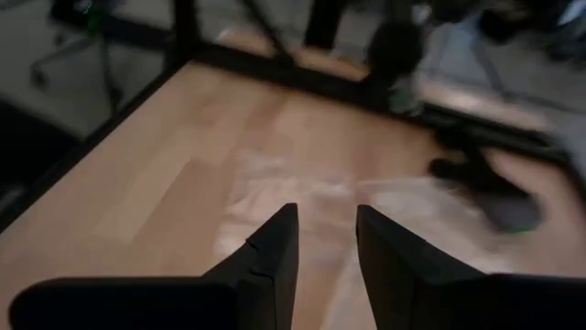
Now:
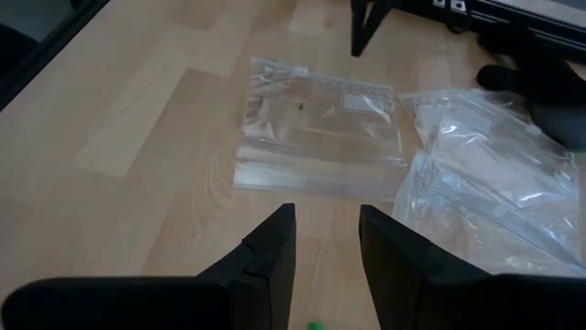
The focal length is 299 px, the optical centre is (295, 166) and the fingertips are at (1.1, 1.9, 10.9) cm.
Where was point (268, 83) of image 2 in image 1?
[251, 172]
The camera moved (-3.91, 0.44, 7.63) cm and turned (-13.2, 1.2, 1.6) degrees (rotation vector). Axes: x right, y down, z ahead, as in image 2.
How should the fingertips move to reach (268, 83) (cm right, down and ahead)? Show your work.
Same point in image 1: (251, 172)
Lens distortion: small
With the camera's turn undone = (251, 172) rotated by (13.2, -1.2, -1.6) degrees = (243, 103)
Shift in x = 243 - 268 = -25 px
Pixels from centre = 243 - 295 = -52 px
Depth = (focal length × move right - pixels from centre × move ahead) / shift = (299 × (-3.91) - (-52) × 7.63) / (-25) = (-1169.09 - (-396.76)) / (-25) = -772.33 / (-25) = 30.9 cm
Right of the camera = (x - centre x) × depth / focal length = (268 - 295) × 30.9 / 299 = -2.8 cm
Down from the camera = (y - centre y) × depth / focal length = (83 - 166) × 30.9 / 299 = -8.6 cm
Offset = (right, down, depth) - fingertips = (-2.8, -8.6, 30.9) - (1.1, 1.9, 10.9) = (-3.9, -10.5, 20.0) cm
If I closed now, would that point be between the fingertips? no
